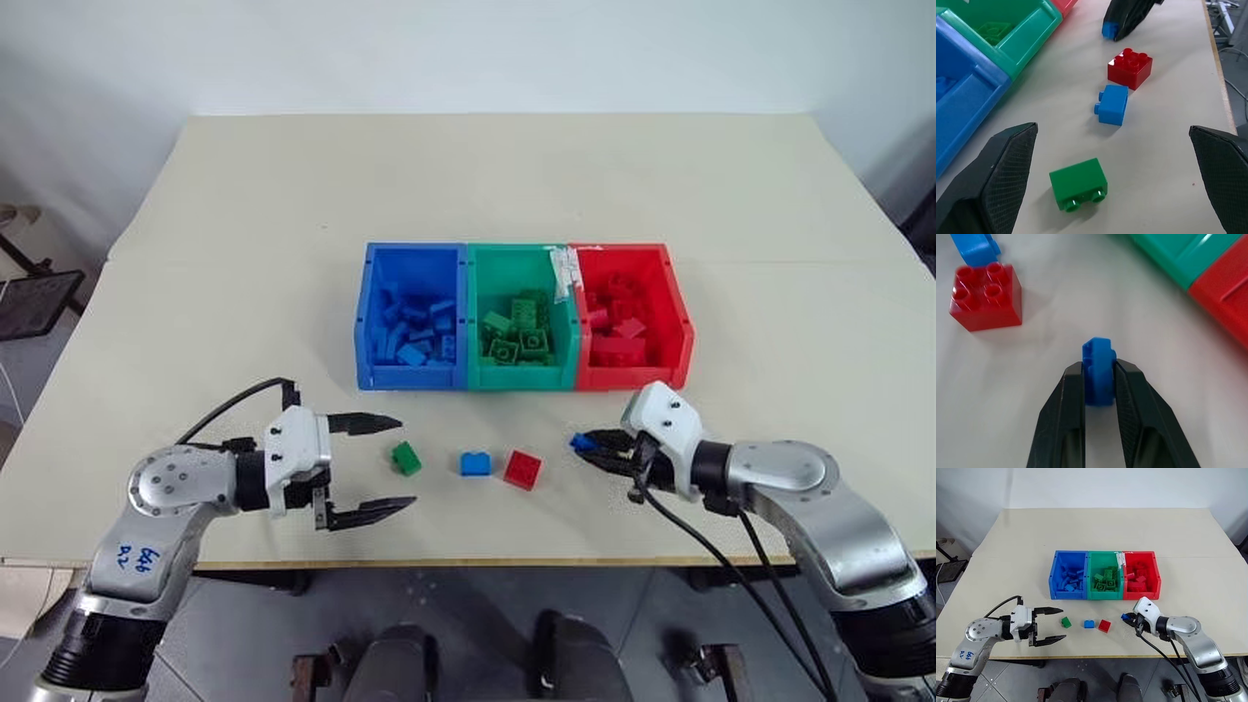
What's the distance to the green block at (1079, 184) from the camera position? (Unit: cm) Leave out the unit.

13.4

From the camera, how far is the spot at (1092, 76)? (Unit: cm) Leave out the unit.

23.2

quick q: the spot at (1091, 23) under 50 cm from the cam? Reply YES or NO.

YES

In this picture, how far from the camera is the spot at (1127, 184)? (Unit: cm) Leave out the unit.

14.8

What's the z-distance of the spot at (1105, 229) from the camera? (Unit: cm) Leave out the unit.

13.0

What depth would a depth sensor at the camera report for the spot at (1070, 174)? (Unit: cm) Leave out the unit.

14.0

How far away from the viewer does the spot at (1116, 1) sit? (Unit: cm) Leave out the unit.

25.4

